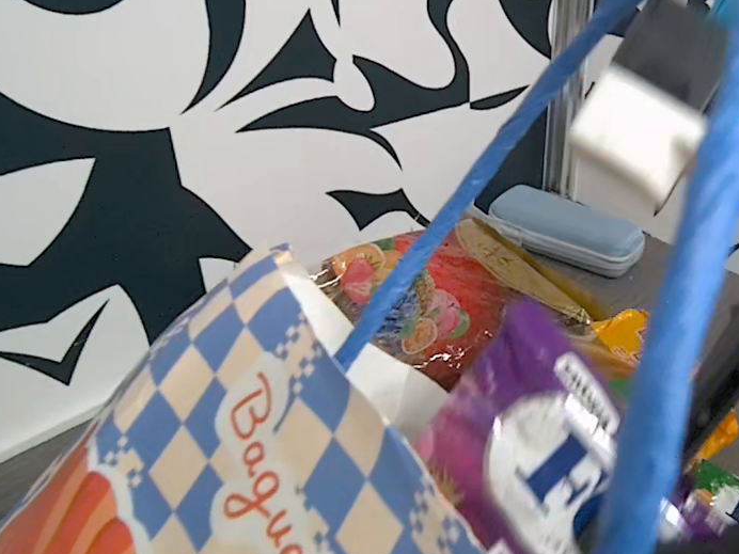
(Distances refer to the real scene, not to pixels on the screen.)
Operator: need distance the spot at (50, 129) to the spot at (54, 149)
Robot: approx. 1.3 cm
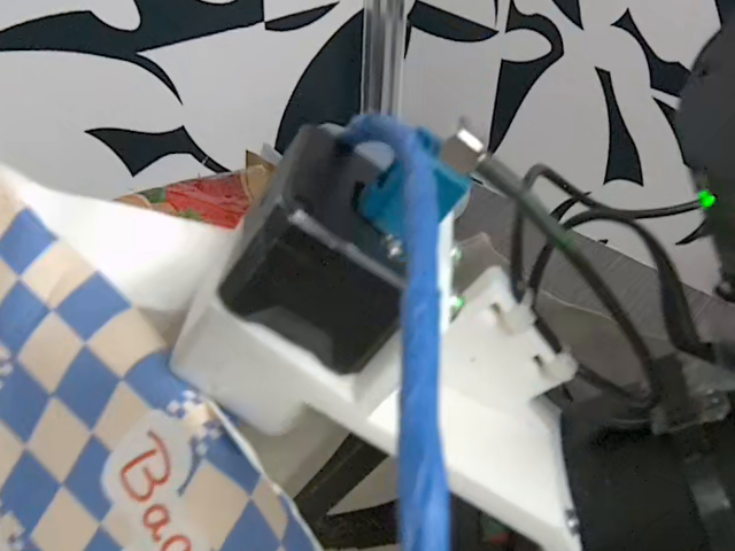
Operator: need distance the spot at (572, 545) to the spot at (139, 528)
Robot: approx. 8.9 cm
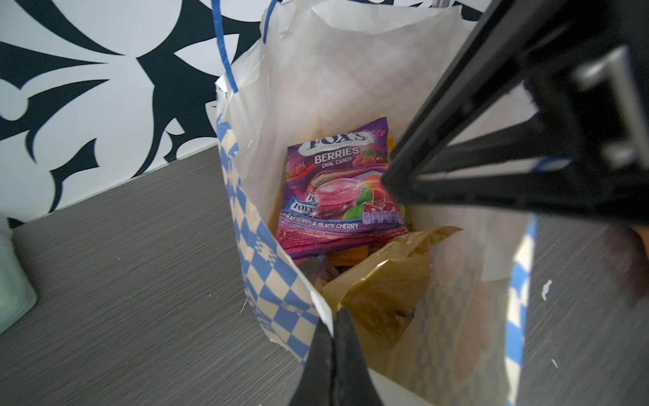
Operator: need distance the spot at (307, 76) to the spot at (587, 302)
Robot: approx. 48.4 cm
